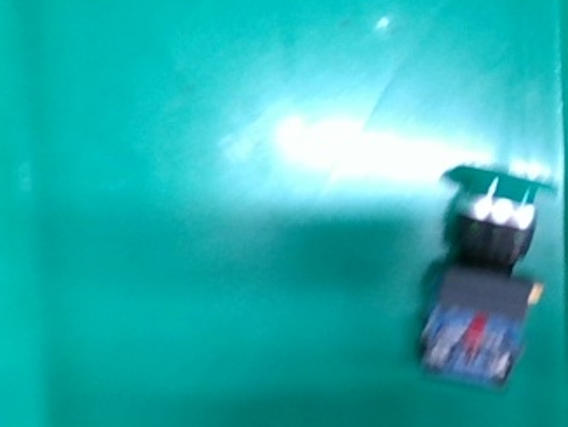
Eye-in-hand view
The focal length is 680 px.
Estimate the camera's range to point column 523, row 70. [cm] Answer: 25.5 cm
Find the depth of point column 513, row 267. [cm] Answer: 24.0 cm
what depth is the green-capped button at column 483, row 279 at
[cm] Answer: 23.3 cm
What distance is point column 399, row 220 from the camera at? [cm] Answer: 26.3 cm
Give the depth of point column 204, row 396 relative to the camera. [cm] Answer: 27.4 cm
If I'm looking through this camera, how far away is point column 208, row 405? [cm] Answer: 27.4 cm
